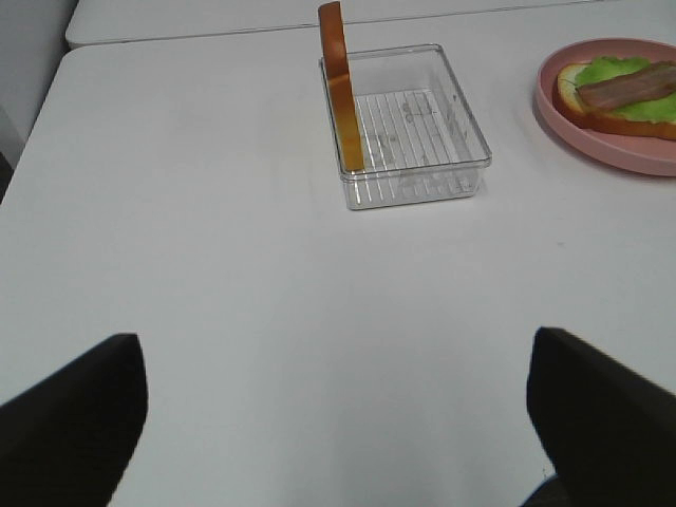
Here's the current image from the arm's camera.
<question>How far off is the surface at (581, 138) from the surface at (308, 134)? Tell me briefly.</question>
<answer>It's about 0.271 m.</answer>
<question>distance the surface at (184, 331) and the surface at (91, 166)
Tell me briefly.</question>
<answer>Around 0.233 m, point to point.</answer>
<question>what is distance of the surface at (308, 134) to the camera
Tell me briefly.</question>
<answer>The depth is 0.557 m.</answer>
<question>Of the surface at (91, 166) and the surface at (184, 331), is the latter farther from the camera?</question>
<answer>no</answer>
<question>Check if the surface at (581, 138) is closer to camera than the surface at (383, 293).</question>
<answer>no</answer>
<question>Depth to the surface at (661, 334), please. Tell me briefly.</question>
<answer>Somewhere near 0.394 m.</answer>
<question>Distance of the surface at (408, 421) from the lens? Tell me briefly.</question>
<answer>Maybe 0.356 m.</answer>
